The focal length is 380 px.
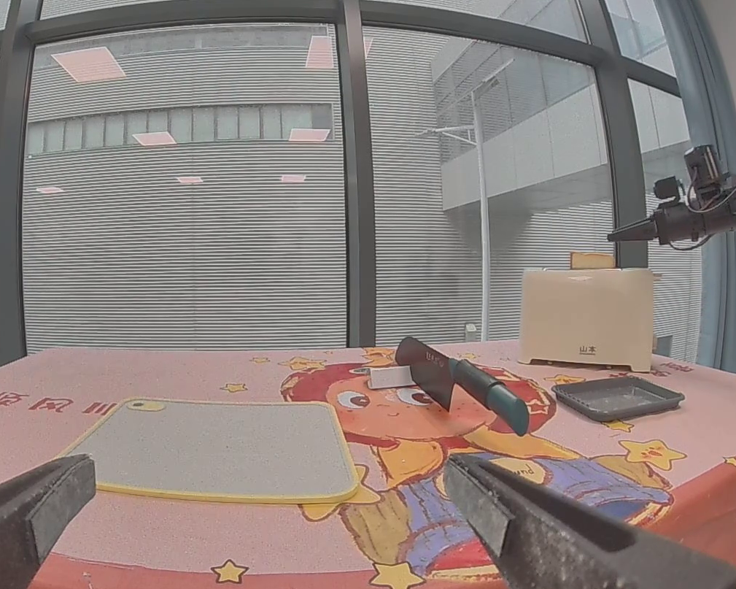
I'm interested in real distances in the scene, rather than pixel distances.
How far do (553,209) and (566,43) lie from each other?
0.894m

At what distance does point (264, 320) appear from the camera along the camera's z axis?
1.480m

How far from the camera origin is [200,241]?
4.557 feet

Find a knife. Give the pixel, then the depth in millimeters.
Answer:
[465, 380], 405 millimeters

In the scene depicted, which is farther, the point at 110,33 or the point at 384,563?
the point at 110,33

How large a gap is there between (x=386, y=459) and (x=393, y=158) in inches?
54.74

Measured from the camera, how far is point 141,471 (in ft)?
0.850

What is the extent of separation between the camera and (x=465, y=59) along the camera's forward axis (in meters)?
1.614

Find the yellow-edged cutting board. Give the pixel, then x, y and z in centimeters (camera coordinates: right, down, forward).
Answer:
[219, 449], at (-12.9, 14.5, 31.7)

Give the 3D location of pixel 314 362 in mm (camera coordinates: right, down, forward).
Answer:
(-92, 120, 664)

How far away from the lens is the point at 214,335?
1.430 m

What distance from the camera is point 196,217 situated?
137.7 cm

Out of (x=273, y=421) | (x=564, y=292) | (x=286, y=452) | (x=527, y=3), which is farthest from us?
(x=527, y=3)

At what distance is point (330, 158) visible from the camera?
4.939 feet

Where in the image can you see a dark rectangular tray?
[618, 398]

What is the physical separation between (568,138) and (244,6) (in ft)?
5.326

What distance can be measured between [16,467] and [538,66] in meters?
2.292

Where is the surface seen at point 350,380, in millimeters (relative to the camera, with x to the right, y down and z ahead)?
(-23, 129, 572)

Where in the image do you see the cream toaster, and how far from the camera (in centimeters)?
[586,315], 62.1 centimeters

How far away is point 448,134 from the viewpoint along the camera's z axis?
1602mm
